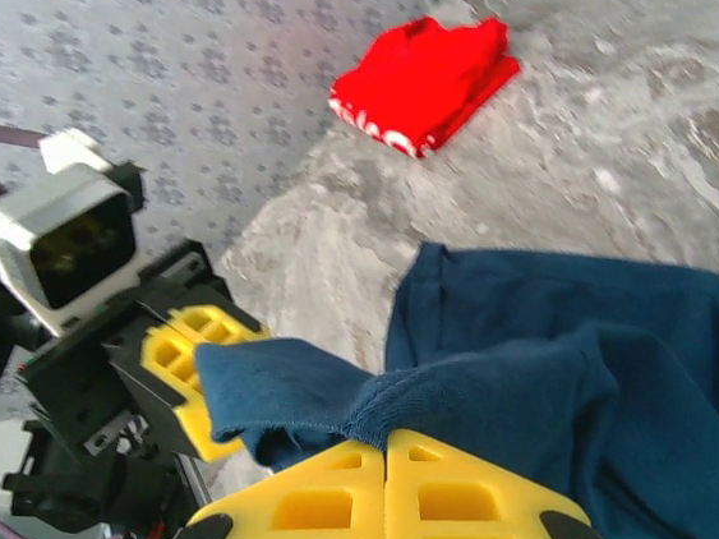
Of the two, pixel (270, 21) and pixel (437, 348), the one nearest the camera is pixel (437, 348).
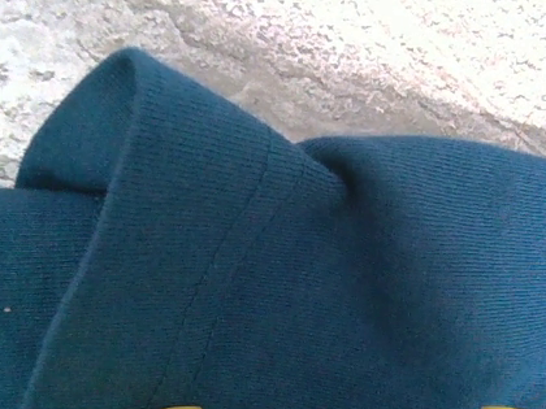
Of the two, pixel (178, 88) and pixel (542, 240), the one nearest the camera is pixel (178, 88).
